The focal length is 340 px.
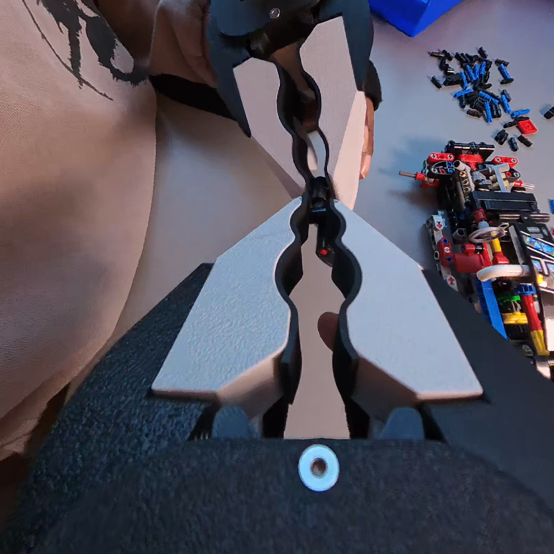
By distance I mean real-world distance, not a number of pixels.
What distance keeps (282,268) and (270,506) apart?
5.7 cm

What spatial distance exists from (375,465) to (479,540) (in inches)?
0.58

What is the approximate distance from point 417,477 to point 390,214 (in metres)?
0.263

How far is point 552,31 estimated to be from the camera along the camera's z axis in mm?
379

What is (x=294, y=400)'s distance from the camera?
0.782 feet

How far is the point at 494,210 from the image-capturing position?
0.231 metres

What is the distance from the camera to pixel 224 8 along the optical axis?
170 mm

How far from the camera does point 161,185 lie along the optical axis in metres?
0.288

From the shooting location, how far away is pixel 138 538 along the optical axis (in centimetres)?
5.0

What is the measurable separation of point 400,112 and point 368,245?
0.296 meters

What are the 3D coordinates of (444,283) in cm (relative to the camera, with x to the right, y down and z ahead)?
(4.5, 0.1, 8.5)

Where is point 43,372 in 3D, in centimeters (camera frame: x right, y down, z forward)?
(-11.7, 4.6, 19.8)

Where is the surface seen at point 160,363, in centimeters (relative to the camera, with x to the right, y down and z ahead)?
(-2.3, 1.7, 7.6)

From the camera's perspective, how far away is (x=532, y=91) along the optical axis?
34.0 cm

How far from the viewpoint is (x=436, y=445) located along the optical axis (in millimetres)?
53

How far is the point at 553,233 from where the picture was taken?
0.281m
